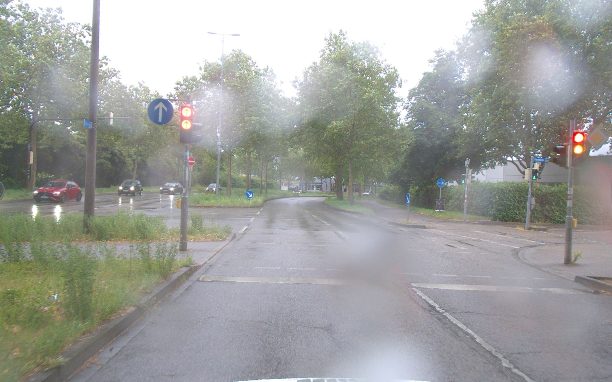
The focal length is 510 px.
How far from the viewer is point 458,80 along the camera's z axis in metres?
51.9

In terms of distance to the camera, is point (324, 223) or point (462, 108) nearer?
point (324, 223)

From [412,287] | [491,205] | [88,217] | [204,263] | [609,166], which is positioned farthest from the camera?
[609,166]

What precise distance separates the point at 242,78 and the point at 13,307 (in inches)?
1518

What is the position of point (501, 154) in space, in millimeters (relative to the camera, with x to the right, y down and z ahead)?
(17500, -2930, 47211)

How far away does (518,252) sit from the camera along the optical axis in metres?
15.3

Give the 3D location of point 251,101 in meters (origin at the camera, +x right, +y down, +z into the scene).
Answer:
(-5.15, -7.23, 44.86)

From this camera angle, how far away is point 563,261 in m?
13.0

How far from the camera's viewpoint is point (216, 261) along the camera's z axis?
10.5 m

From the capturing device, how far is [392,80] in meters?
44.5

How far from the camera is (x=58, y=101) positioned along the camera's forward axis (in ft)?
139

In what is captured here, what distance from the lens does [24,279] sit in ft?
23.6

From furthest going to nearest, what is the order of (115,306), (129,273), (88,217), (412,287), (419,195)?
(419,195) > (88,217) > (412,287) > (129,273) > (115,306)

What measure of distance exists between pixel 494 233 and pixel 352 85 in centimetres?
2912

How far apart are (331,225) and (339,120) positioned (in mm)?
22157

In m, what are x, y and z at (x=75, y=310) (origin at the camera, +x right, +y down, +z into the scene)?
(-2.49, 1.24, 5.45)

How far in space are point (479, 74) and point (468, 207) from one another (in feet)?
31.6

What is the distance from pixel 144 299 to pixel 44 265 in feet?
9.47

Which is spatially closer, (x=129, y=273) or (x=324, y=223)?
(x=129, y=273)

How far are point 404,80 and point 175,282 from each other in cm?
4276

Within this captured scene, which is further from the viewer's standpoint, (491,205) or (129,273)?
(491,205)

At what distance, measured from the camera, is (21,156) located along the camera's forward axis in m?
47.2

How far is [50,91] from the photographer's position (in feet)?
135
